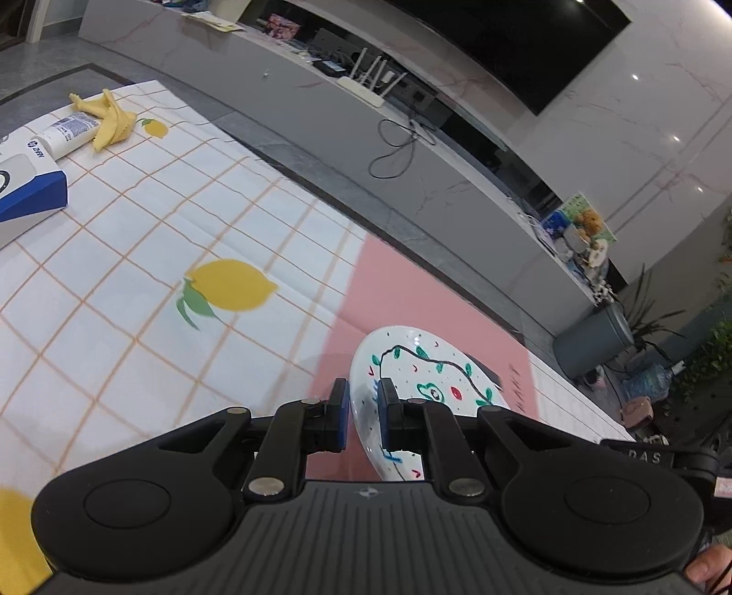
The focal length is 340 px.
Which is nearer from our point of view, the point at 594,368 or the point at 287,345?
the point at 287,345

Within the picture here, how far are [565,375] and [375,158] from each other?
134.9cm

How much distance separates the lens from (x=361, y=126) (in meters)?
1.13

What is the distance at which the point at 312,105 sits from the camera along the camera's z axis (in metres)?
1.10

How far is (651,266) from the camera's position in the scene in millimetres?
1453

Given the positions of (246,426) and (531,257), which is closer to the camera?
(246,426)

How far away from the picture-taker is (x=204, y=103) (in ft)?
3.49

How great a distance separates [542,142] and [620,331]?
0.93 m

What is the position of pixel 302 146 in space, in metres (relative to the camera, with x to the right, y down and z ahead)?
(-0.252, -0.626, 1.220)

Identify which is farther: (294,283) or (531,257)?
(531,257)

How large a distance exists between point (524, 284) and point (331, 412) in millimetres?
1550

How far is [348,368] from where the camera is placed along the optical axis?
0.859ft

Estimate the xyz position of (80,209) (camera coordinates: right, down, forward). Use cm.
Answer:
(-22.5, -7.5, 18.9)

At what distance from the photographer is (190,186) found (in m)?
0.27

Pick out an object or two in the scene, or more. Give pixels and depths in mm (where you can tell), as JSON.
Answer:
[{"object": "grey bin", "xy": [594, 339], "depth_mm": 1360}, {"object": "yellow banana peel", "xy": [110, 121], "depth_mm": 222}, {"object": "white tube", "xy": [63, 132]}, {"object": "white plate", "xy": [426, 366]}, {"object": "floor mat", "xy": [137, 256], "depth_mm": 205}, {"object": "long grey low bench", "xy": [446, 194], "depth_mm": 1268}]

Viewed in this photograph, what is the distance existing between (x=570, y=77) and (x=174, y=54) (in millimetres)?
1616

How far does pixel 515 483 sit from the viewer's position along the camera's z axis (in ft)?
0.19

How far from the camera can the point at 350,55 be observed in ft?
3.71
